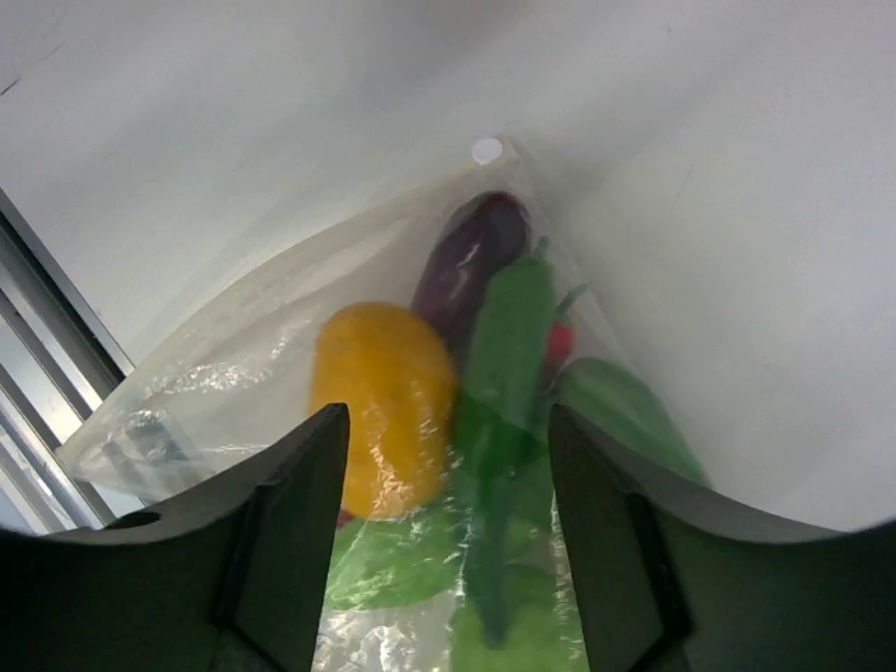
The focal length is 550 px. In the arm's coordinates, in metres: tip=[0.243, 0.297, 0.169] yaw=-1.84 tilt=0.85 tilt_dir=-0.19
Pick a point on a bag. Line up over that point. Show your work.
Bag: pixel (440, 314)
Going straight down, the gripper lands at: (479, 371)
Error right in the image: about -0.016 m
Error up in the image: about 0.030 m
Image right, in the arm's axes = (cos(yaw), sin(yaw)) = (cos(-1.84), sin(-1.84)) = (-0.266, -0.964)
Image up, in the arm's axes = (-sin(yaw), cos(yaw)) = (0.964, -0.266)
Move = error right * image right + error up * image up = -0.016 * (-0.266, -0.964) + 0.030 * (0.964, -0.266) = (0.033, 0.007) m
Goal = tip + move = (0.243, 0.297) + (0.033, 0.007) = (0.276, 0.304) m
Distance to move = sqrt(0.033^2 + 0.007^2) = 0.034 m
Lined up before the move (within 0.02 m)? 0.034 >= 0.02, so no
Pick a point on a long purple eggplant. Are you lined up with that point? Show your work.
Long purple eggplant: pixel (486, 231)
Going straight down, the gripper lands at: (479, 371)
Error right in the image: about 0.006 m
Error up in the image: about 0.069 m
Image right, in the arm's axes = (cos(yaw), sin(yaw)) = (cos(-1.84), sin(-1.84)) = (-0.266, -0.964)
Image up, in the arm's axes = (-sin(yaw), cos(yaw)) = (0.964, -0.266)
Move = error right * image right + error up * image up = 0.006 * (-0.266, -0.964) + 0.069 * (0.964, -0.266) = (0.065, -0.024) m
Goal = tip + move = (0.243, 0.297) + (0.065, -0.024) = (0.308, 0.273) m
Distance to move = sqrt(0.065^2 + (-0.024)^2) = 0.069 m
Lined up (within 0.02 m)? 0.069 >= 0.02, so no
